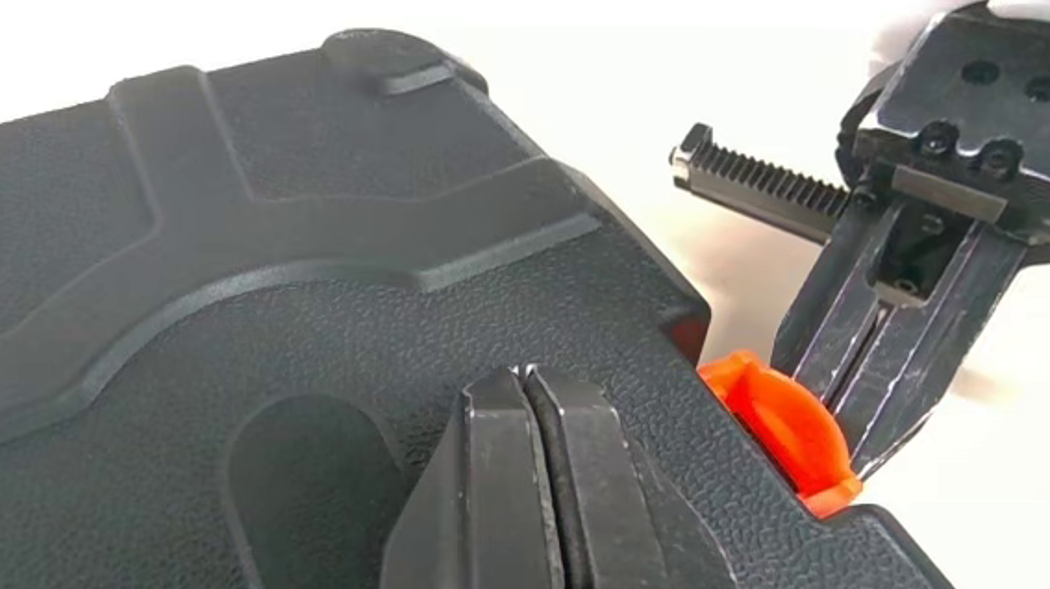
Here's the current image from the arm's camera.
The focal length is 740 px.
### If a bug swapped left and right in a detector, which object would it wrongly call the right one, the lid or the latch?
the lid

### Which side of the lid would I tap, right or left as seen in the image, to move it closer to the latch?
left

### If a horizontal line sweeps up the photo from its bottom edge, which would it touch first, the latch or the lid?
the latch

